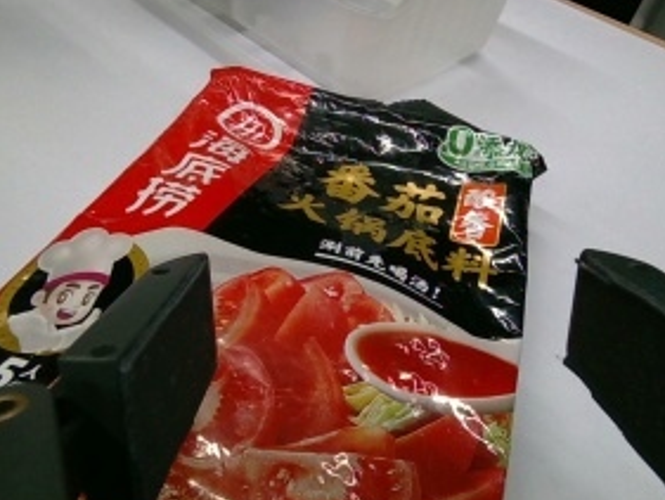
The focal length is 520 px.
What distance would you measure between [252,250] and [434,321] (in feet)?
0.184

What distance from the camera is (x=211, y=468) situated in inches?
4.04

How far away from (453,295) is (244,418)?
0.077 m

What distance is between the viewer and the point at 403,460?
0.115 m

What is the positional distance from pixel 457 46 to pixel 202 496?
27.9cm

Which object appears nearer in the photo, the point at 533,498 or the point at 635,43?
the point at 533,498

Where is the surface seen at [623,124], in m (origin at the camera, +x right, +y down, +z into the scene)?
(0.175, -0.075, 0.302)

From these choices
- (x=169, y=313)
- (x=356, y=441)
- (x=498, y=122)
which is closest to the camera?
(x=169, y=313)

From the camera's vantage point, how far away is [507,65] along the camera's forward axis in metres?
0.332

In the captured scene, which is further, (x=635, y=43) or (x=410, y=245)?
(x=635, y=43)

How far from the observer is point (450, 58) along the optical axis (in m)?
0.303

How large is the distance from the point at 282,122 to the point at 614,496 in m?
0.177

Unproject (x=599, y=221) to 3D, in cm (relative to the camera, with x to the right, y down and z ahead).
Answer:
(12.6, -1.3, 23.7)

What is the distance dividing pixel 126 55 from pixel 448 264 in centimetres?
21.9

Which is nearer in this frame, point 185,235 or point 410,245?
point 185,235

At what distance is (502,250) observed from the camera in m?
0.176

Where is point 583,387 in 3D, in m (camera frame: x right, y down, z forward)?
(0.087, 0.048, 0.175)

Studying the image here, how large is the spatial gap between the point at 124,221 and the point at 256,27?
19.4cm

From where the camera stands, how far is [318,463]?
0.358 feet

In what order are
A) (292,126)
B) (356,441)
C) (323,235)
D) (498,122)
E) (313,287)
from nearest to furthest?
(356,441), (313,287), (323,235), (292,126), (498,122)

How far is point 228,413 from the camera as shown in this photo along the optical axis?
0.112 meters

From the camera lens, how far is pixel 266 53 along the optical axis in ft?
0.997

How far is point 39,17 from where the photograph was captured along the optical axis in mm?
299
